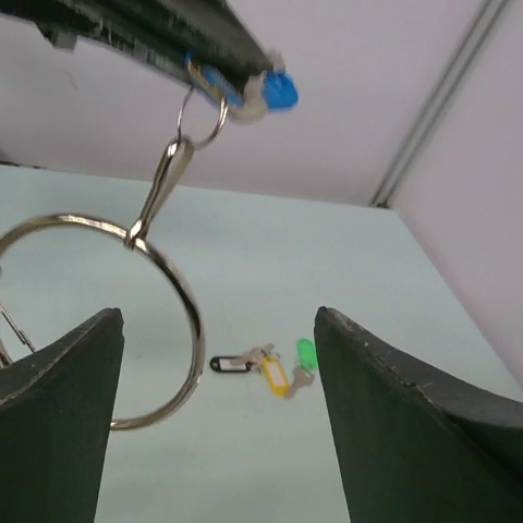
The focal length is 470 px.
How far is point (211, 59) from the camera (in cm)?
12.7
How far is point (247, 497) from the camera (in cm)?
42.5
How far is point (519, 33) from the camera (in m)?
0.67
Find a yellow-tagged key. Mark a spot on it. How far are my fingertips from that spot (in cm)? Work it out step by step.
Where the fingertips would meet: at (218, 317), depth ≈ 14.9 cm
Yellow-tagged key: at (272, 371), depth ≈ 53.2 cm
Forward = object depth - fingertip depth = 53.2 - 14.9 = 38.3 cm
Right of the fingertips ≈ 6.0 cm
Down from the fingertips ≈ 10.5 cm
Distance = √(forward² + right² + down²) = √(38.3² + 6.0² + 10.5²) = 40.2 cm
